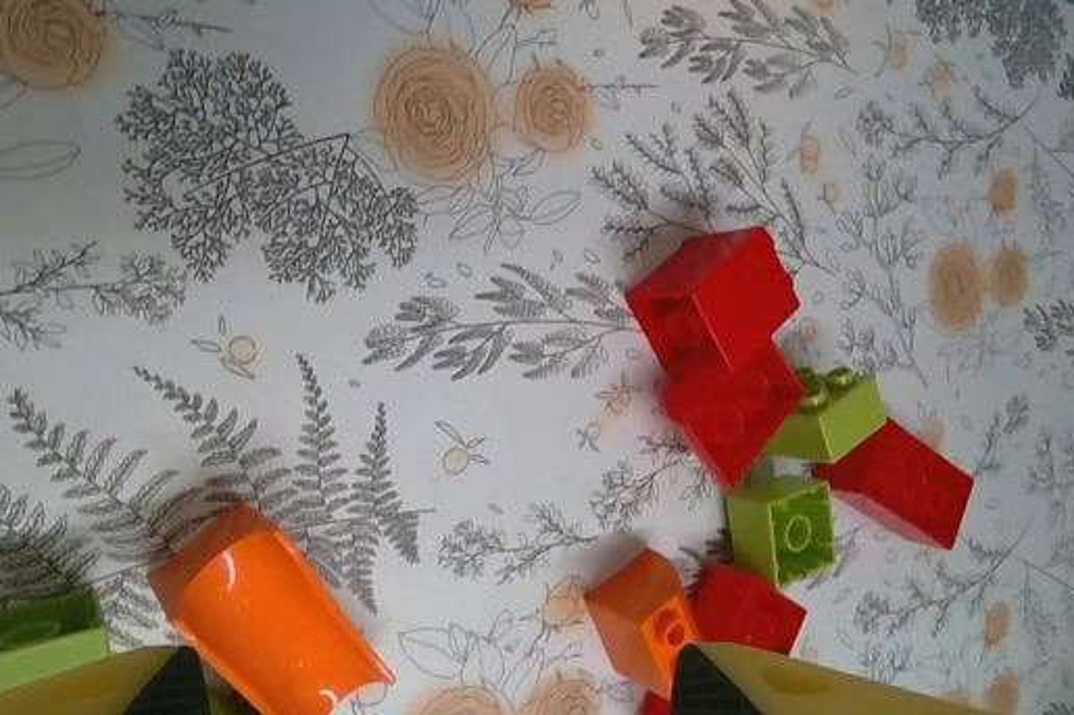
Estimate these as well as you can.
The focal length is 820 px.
Query: How wide is the red lego at <720, 294> from the gripper's point of view?
A. 14 millimetres
B. 7 millimetres
C. 47 millimetres
D. 26 millimetres
Result: C
Query: Which one's nearer, the green lego at <21, 645> or the red lego at <720, 294>?
A. the green lego
B. the red lego
Result: A
